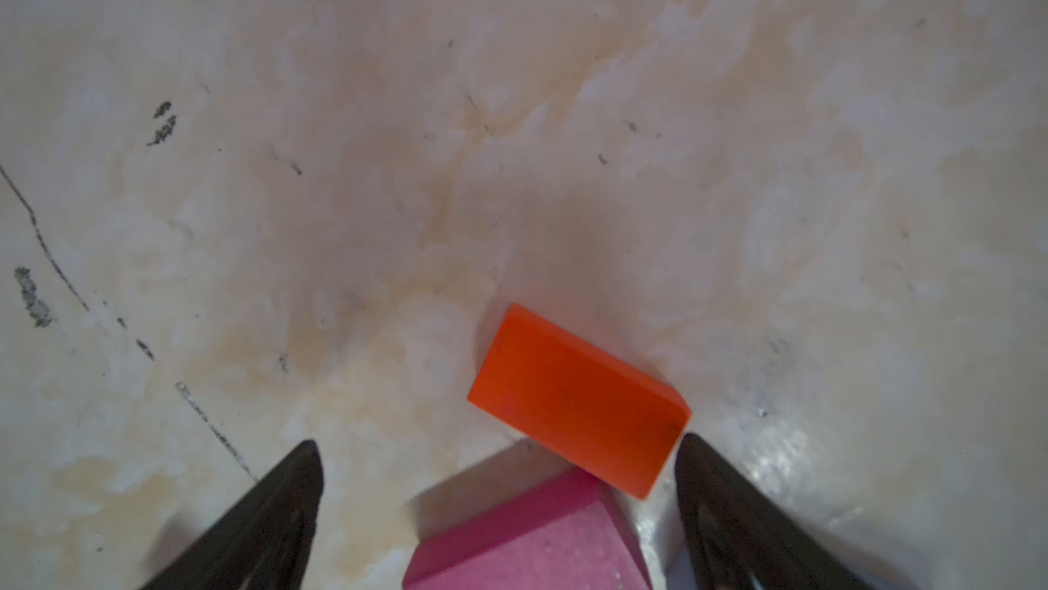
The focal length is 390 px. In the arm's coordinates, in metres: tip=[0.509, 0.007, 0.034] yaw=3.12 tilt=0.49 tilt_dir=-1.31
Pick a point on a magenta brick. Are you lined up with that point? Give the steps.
Magenta brick: at (527, 555)
Where the gripper would land: (503, 427)
Error right in the picture: about 0.008 m
Error up in the picture: about -0.025 m
Picture right, in the arm's axes = (cos(yaw), sin(yaw)) = (cos(3.12), sin(3.12)) = (-1.000, 0.022)
Picture up, in the arm's axes = (-sin(yaw), cos(yaw)) = (-0.022, -1.000)
Move = error right * picture right + error up * picture up = 0.008 * (-1.000, 0.022) + (-0.025) * (-0.022, -1.000) = (-0.007, 0.025) m
Target = tip + move = (0.509, 0.007) + (-0.007, 0.025) = (0.502, 0.032) m
Length of the move = sqrt((-0.007)^2 + 0.025^2) = 0.026 m
Lined up (within 0.02 m)? 0.026 >= 0.02, so no
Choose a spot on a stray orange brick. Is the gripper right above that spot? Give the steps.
Stray orange brick: at (578, 400)
Where the gripper would land: (503, 427)
Error right in the picture: about 0.020 m
Error up in the picture: about 0.013 m
Picture right, in the arm's axes = (cos(yaw), sin(yaw)) = (cos(3.12), sin(3.12)) = (-1.000, 0.022)
Picture up, in the arm's axes = (-sin(yaw), cos(yaw)) = (-0.022, -1.000)
Move = error right * picture right + error up * picture up = 0.020 * (-1.000, 0.022) + 0.013 * (-0.022, -1.000) = (-0.020, -0.013) m
Target = tip + move = (0.509, 0.007) + (-0.020, -0.013) = (0.489, -0.006) m
Length of the move = sqrt((-0.020)^2 + (-0.013)^2) = 0.024 m
Lined up (within 0.02 m)? 0.024 >= 0.02, so no
